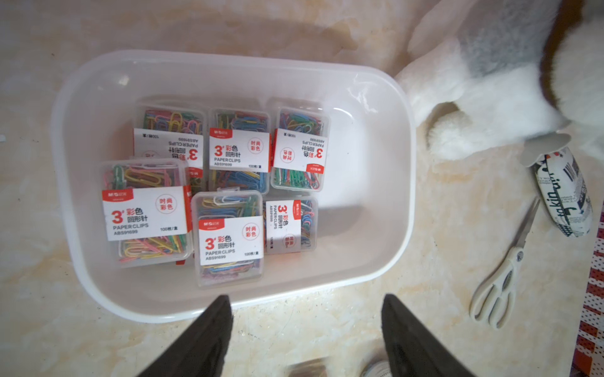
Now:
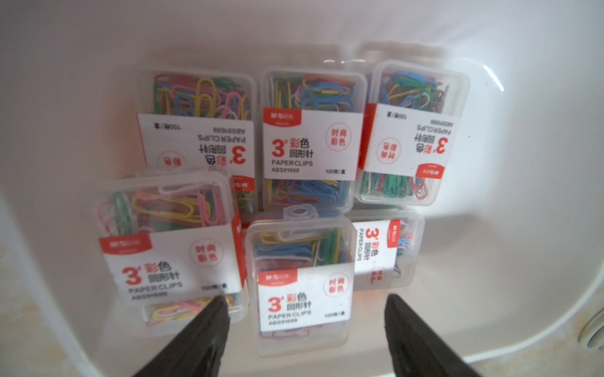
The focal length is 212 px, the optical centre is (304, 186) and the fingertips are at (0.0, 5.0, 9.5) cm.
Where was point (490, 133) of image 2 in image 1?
[360, 151]
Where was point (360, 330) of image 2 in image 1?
[274, 274]
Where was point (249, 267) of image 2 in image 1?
[194, 219]
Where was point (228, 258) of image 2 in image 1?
[179, 209]
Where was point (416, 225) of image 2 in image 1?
[313, 205]
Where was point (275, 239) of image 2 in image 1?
[212, 205]
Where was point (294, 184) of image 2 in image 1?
[229, 175]
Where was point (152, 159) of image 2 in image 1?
[138, 154]
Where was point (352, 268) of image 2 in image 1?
[262, 221]
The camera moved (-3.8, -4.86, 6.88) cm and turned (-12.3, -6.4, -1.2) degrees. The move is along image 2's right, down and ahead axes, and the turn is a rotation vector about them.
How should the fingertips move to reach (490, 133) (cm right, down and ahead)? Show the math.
Match in image 1: (360, 151)
Lens distortion: small
Without the rotation = (360, 151) rotated by (12.3, 6.4, 1.2) degrees = (392, 101)
Shift in x = 392 - 490 = -98 px
Pixels from centre = 392 - 304 = 88 px
Depth = (focal length × move right - pixels from centre × move ahead) / shift = (212 × (-3.8) - 88 × 6.88) / (-98) = (-805.6 - 605.44) / (-98) = -1411.04 / (-98) = 14.4 cm
Right of the camera ≈ 12.7 cm
Down from the camera ≈ -3.4 cm
From the fingertips = (right, down, depth) - fingertips = (12.7, -3.4, 14.4) - (0.0, 5.0, 9.5) = (12.7, -8.4, 4.9) cm
Would the fingertips close on that exact spot? no
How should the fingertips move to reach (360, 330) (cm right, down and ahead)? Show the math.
Match in image 1: (274, 274)
Lens distortion: small
Without the rotation = (274, 274) rotated by (12.3, 6.4, 1.2) degrees = (298, 223)
Shift in y = 223 - 330 = -107 px
Pixels from centre = 223 - 186 = 37 px
Depth = (focal length × move down - pixels from centre × move ahead) / shift = (212 × (-4.86) - 37 × 6.88) / (-107) = (-1030.32 - 254.56) / (-107) = -1284.88 / (-107) = 12.0 cm
Right of the camera ≈ 3.2 cm
Down from the camera ≈ 7.7 cm
From the fingertips = (right, down, depth) - fingertips = (3.2, 7.7, 12.0) - (0.0, 5.0, 9.5) = (3.2, 2.7, 2.5) cm
Would the fingertips close on that exact spot? no
